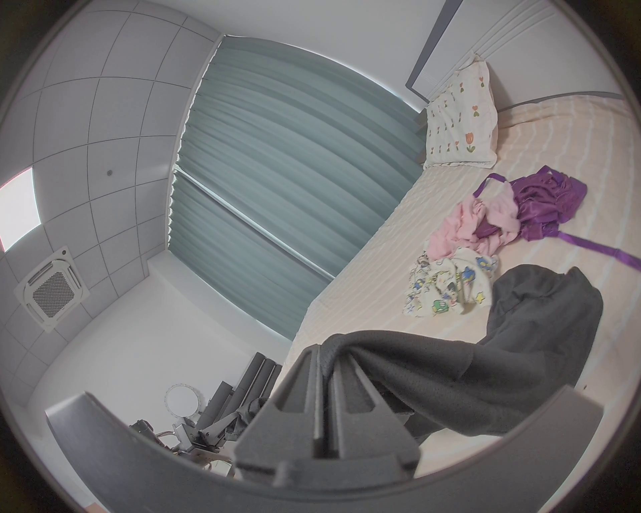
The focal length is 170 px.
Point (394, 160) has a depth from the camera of 129.5 cm.
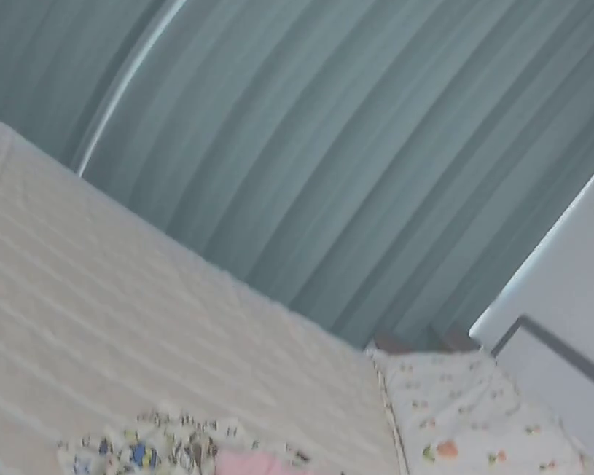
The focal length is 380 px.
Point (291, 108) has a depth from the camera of 151.6 cm.
